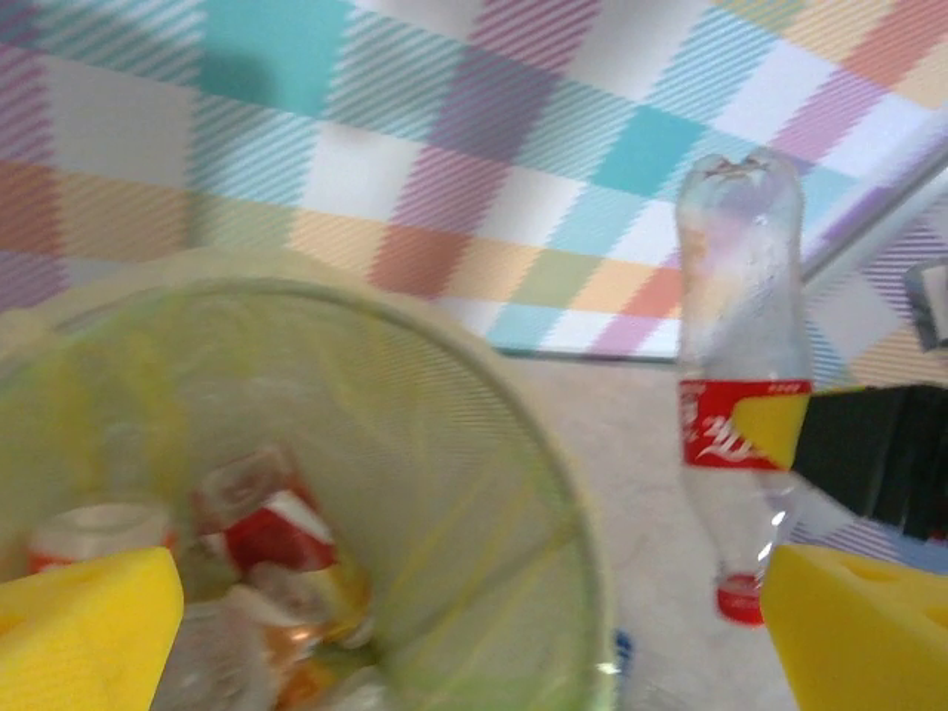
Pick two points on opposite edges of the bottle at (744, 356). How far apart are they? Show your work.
Actual span ≈ 23.5 cm
Edge pixels: (741, 163), (749, 624)
Apparent span = √((749 − 741)² + (624 − 163)²) = 461 px
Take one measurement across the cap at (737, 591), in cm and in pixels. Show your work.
Actual span ≈ 2.4 cm
Edge pixels: (736, 574), (741, 622)
Apparent span = √((741 − 736)² + (622 − 574)²) = 48 px
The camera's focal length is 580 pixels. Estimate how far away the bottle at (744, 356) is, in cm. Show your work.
Depth = focal length × actual span / apparent span = 580 × 23.5 / 461 = 29.6 cm
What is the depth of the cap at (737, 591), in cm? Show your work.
Depth = focal length × actual span / apparent span = 580 × 2.4 / 48 = 29.0 cm
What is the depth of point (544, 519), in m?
0.296
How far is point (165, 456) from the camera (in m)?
0.344
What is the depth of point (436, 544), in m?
0.373
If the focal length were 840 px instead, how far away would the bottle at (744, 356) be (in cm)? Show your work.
Depth = focal length × actual span / apparent span = 840 × 23.5 / 461 = 42.8 cm
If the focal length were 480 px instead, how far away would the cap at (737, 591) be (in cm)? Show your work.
Depth = focal length × actual span / apparent span = 480 × 2.4 / 48 = 24.0 cm
